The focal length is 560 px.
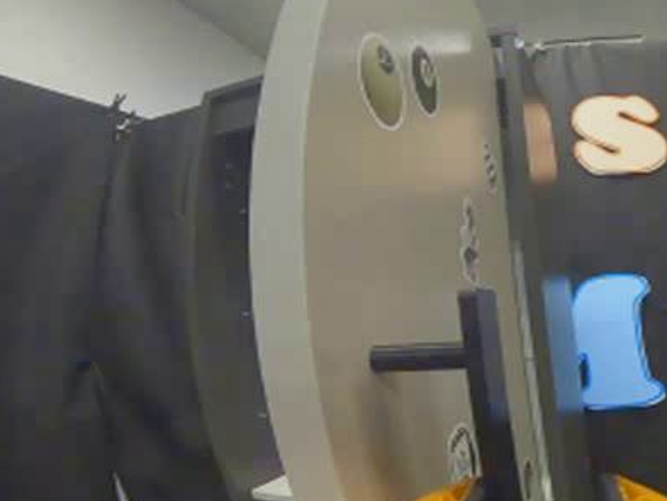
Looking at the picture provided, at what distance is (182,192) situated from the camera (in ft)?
3.40

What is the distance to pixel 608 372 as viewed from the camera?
2.829 feet

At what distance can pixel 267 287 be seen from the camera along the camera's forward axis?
5.18 inches

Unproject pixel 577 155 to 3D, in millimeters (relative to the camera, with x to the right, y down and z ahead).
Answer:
(425, -207, 926)

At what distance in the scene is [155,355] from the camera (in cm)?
100.8

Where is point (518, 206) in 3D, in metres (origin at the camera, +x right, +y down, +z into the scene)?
(0.135, -0.040, 0.398)

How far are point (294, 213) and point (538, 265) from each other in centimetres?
29.8

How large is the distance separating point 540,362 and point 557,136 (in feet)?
2.29

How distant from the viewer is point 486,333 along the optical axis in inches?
4.84

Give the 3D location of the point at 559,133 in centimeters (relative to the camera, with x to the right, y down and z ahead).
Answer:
(39.5, -25.5, 94.8)

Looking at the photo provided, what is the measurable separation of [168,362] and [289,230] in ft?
3.13

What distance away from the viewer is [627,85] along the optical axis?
0.92 m

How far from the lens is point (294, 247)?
13.0cm

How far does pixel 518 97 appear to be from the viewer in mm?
420

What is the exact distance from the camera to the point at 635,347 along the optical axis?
33.21 inches
